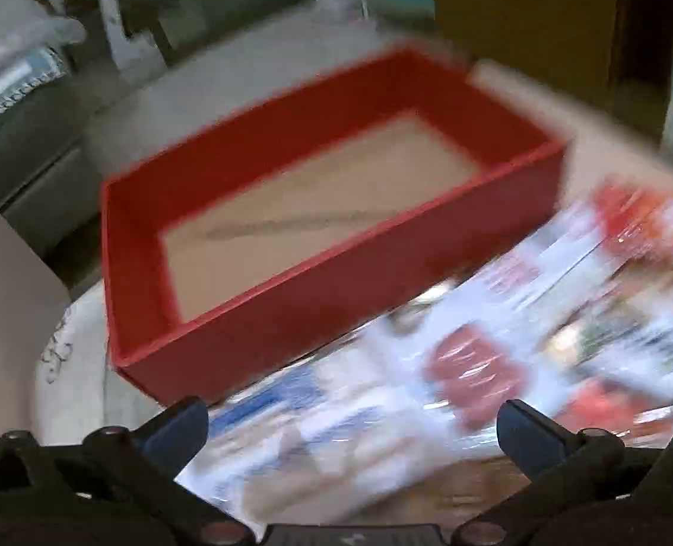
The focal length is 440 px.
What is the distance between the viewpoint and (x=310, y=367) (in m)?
0.249

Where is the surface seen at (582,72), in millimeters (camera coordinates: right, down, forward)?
(430, -365, 644)

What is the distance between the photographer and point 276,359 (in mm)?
250

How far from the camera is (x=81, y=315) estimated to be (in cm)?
33.0

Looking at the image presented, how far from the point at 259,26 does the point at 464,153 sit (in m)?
1.583

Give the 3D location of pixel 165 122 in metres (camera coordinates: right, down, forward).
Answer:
(-0.491, -0.438, 1.163)

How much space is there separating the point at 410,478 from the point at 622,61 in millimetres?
727

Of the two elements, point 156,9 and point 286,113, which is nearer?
point 286,113

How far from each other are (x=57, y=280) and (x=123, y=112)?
0.976m

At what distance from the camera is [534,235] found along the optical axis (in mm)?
267

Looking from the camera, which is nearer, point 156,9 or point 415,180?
point 415,180

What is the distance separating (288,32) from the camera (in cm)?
143.1

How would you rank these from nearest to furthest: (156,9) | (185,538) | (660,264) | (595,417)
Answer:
(185,538) < (595,417) < (660,264) < (156,9)

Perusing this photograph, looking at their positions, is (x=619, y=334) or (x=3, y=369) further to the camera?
(x=3, y=369)

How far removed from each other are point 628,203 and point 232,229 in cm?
29.2

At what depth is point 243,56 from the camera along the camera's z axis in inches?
54.33

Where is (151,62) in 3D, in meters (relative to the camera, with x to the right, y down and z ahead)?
(-0.795, -0.914, 1.640)

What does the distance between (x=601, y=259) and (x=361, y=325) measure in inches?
6.16

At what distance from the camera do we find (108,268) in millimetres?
238

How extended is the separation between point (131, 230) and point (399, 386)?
225 millimetres

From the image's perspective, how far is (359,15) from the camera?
1.398 metres

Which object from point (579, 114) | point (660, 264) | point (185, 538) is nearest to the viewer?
point (185, 538)

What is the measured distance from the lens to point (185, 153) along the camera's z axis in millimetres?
315
